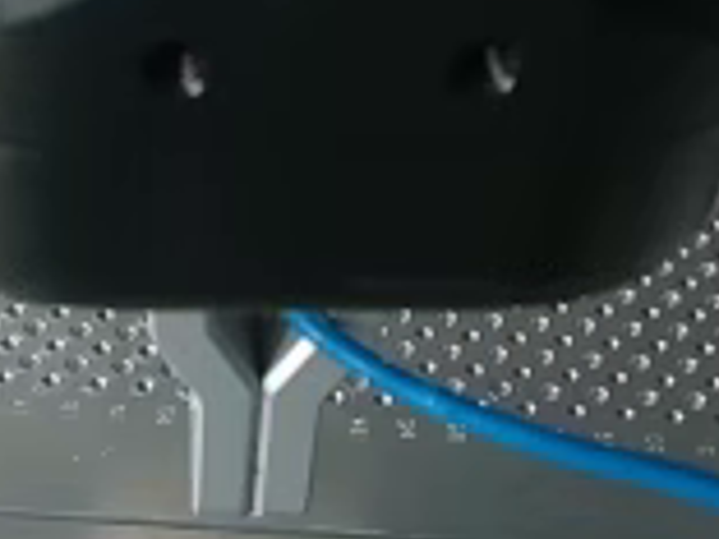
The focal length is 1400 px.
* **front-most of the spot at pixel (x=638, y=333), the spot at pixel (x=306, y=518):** spot at pixel (x=306, y=518)
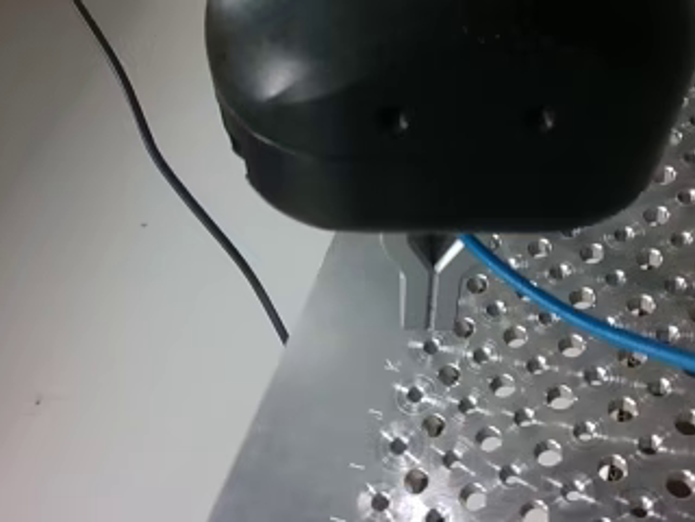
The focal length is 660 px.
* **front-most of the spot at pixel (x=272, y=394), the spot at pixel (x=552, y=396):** spot at pixel (x=552, y=396)
